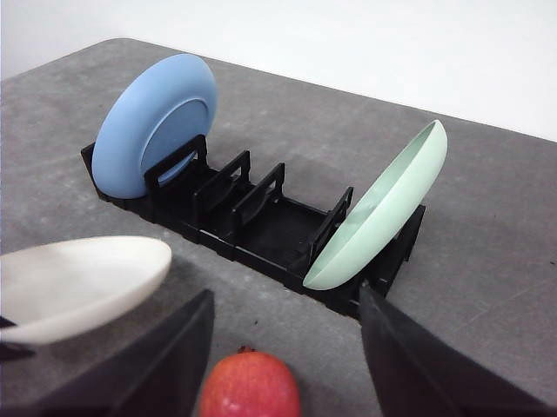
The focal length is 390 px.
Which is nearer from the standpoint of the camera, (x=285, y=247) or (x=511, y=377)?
(x=511, y=377)

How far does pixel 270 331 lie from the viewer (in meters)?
0.39

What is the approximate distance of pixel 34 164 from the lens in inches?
23.42

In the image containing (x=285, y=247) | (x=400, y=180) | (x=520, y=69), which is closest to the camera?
(x=400, y=180)

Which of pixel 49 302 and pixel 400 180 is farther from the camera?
pixel 49 302

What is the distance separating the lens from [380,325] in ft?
0.33

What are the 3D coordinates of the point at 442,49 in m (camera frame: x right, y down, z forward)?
(0.260, -0.263, 0.659)

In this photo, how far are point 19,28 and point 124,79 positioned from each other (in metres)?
0.65

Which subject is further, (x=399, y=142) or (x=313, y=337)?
(x=399, y=142)

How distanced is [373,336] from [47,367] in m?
0.37

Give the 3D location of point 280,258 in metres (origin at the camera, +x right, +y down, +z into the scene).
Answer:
(-0.006, 0.059, 0.456)

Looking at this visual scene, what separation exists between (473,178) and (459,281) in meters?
0.20

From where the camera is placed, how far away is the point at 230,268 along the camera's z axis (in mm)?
451

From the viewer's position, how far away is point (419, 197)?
11.93 inches

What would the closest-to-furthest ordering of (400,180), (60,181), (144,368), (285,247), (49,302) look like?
1. (144,368)
2. (400,180)
3. (49,302)
4. (285,247)
5. (60,181)

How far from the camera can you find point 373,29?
2.279 ft

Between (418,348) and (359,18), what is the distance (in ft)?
2.35

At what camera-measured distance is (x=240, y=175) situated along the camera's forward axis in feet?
1.69

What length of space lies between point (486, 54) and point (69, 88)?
2.503 ft

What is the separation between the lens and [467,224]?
0.51 m

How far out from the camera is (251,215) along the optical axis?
18.68 inches

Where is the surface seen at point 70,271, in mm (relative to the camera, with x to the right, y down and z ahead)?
(-202, 60, 372)

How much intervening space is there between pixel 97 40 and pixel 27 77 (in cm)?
29.0
